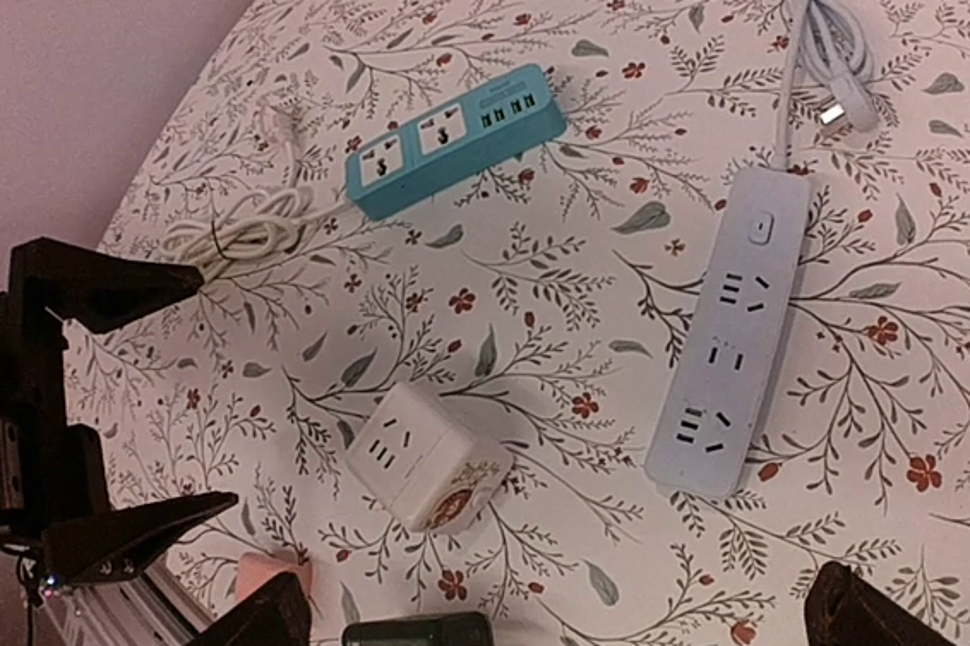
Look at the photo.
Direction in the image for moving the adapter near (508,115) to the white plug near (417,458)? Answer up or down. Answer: down
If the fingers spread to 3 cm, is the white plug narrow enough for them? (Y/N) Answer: N
